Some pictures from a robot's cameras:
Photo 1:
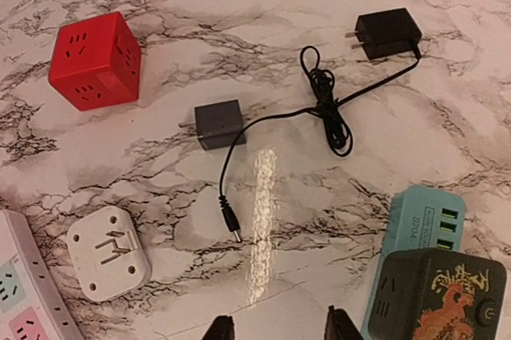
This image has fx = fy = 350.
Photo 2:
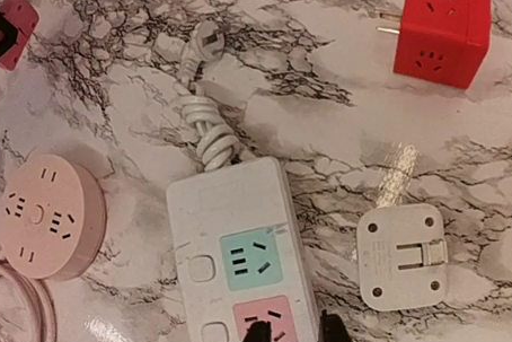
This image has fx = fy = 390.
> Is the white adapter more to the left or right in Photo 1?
left
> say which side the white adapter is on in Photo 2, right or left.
right
